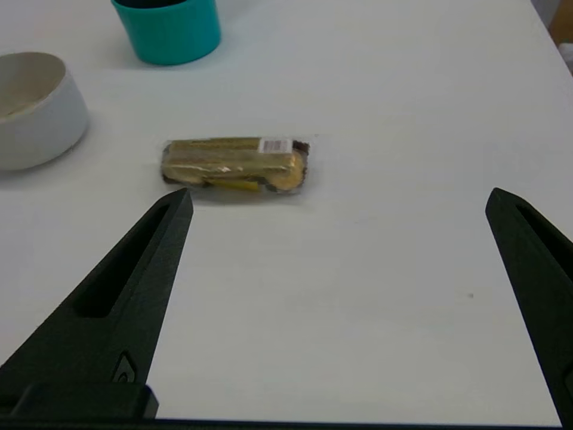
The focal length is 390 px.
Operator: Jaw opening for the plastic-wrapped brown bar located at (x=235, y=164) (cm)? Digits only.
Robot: 4.1
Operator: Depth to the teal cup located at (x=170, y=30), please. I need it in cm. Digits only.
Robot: 41.2
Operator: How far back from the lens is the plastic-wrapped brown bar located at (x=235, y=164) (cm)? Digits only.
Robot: 29.7
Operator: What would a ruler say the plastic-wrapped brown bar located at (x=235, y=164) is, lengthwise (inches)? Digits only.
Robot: 4.4
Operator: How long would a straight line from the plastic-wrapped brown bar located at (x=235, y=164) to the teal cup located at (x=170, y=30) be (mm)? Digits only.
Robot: 217
